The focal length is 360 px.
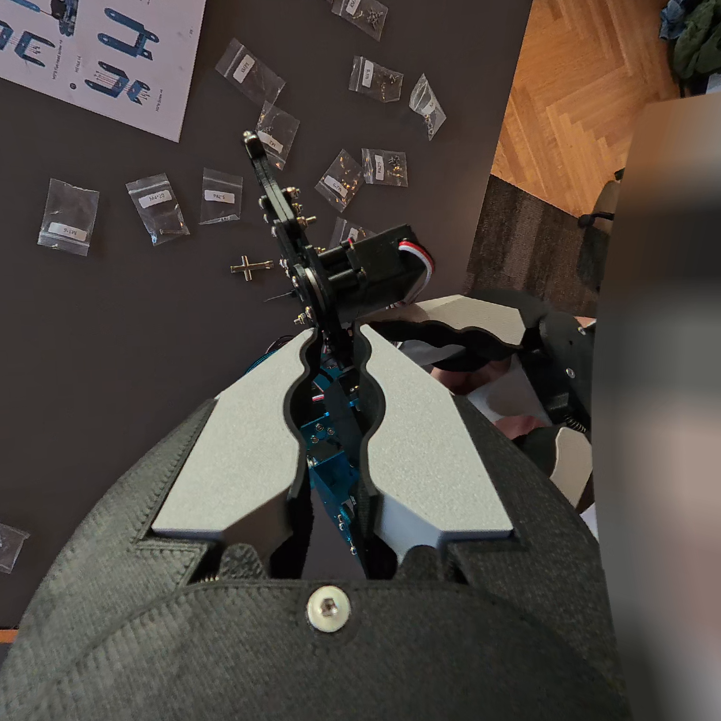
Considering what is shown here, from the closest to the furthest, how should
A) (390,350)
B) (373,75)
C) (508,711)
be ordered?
(508,711)
(390,350)
(373,75)

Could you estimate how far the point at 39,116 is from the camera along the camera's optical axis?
0.31 metres

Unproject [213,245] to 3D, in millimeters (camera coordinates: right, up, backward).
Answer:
(-158, 123, -370)

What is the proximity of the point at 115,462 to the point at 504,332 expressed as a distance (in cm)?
38.1

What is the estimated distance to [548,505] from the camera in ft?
0.23

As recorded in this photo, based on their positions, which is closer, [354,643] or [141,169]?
[354,643]

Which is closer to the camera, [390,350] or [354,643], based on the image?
[354,643]

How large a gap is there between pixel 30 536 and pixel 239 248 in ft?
1.15

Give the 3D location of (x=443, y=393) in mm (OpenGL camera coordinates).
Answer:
(22, -9, -97)

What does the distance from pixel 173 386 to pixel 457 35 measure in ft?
1.81

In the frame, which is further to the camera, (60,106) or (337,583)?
(60,106)

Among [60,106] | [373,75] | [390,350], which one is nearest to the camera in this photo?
[390,350]

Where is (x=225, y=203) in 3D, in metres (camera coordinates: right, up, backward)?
(-0.145, 0.168, -0.372)

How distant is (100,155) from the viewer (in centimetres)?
32.7

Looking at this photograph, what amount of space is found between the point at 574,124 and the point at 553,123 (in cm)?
14.5

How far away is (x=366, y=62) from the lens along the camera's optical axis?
1.372ft

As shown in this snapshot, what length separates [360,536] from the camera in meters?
0.13

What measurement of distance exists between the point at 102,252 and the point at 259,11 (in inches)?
11.95

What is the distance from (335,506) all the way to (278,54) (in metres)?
0.46

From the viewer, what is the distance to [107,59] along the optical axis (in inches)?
12.71

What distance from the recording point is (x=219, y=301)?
0.38m

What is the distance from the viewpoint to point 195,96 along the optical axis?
354mm

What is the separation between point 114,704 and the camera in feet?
0.13
